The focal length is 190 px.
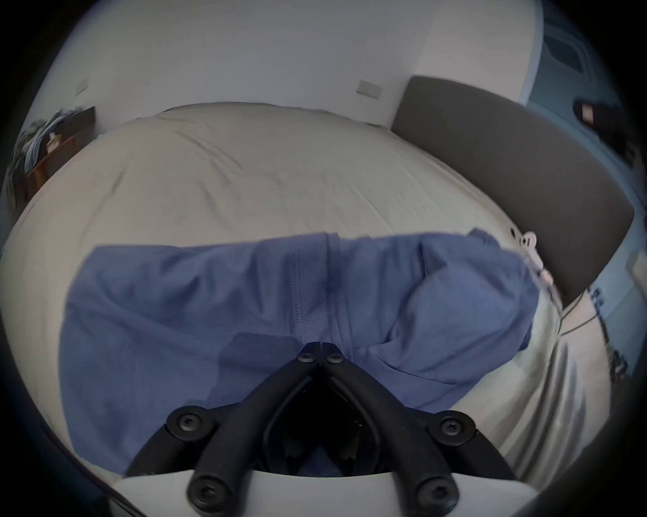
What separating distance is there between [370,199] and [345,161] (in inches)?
5.70

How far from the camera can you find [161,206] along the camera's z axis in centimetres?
16.1

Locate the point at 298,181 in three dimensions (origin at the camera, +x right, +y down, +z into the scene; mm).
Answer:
(-35, -109, 251)

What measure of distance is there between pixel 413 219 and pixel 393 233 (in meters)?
0.071

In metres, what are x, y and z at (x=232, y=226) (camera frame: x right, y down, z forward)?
(-0.087, -0.031, 0.168)

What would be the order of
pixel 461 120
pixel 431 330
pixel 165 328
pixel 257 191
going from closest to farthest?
pixel 165 328, pixel 431 330, pixel 257 191, pixel 461 120

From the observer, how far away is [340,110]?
1.042 meters

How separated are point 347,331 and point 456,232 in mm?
286

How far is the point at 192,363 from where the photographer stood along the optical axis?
0.317 feet

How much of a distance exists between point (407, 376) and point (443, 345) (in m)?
0.038

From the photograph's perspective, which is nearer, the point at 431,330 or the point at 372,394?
the point at 372,394

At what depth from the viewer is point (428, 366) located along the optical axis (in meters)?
0.116

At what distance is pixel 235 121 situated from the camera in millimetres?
439

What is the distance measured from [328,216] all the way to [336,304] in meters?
0.110

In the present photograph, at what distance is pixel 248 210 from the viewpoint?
0.188m

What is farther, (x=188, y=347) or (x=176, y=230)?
(x=176, y=230)

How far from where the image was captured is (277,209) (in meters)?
0.200

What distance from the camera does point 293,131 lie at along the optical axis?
0.444m

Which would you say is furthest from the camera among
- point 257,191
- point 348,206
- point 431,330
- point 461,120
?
point 461,120

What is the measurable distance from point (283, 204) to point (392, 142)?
76.0 centimetres

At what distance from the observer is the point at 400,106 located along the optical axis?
993 mm

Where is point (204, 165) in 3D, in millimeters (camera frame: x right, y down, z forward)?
(-181, -143, 231)

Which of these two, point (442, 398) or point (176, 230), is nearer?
point (442, 398)
